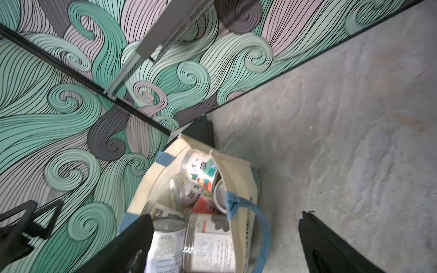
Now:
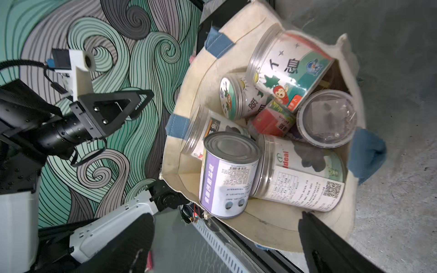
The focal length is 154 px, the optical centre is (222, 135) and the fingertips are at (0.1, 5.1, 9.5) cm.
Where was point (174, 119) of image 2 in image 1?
[127, 217]
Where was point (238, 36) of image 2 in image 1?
[176, 153]
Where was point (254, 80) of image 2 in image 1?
[186, 177]
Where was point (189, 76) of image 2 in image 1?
[143, 182]
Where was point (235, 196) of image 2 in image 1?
[165, 268]
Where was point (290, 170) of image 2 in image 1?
[206, 234]
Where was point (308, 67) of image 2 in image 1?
[211, 165]
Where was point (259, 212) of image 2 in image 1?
out of view
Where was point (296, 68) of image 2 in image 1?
[205, 166]
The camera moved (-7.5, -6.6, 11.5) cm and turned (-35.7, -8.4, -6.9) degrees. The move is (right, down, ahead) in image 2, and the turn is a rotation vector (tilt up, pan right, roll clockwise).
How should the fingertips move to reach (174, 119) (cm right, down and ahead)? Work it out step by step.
Match in image 1: (127, 217)
Lens distortion: small, but non-square pixels can throw off triangulation
Estimated depth ~ 28.8 cm
Right of the camera ~ -9.0 cm
Down from the camera ~ -2.8 cm
Offset = (right, down, depth) - fingertips = (-9.0, -2.8, 28.8) - (0.1, 5.1, 9.5) = (-9.1, -7.9, 19.3) cm
Between the fingers? no
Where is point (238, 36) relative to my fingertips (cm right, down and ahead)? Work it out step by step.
Match in image 1: (176, 153)
Lens distortion: small
Corrected for the turn = (176, 153) rotated by (35.7, 8.4, 6.9) degrees = (200, 45)
Disparity in x = 200 - 238 = -38 px
Pixels from centre = 200 - 222 = -22 px
Depth = (focal length * move right - pixels from centre * move ahead) / disparity = (154 * (-7.5) - (-22) * 11.5) / (-38) = (-1155 - (-253)) / (-38) = -902 / (-38) = 23.7 cm
Right of the camera ~ 2.5 cm
Down from the camera ~ -14.2 cm
Offset = (right, down, depth) - fingertips = (2.5, -14.2, 23.7) - (0.1, 5.1, 9.5) = (2.4, -19.3, 14.2) cm
Between the fingers? no
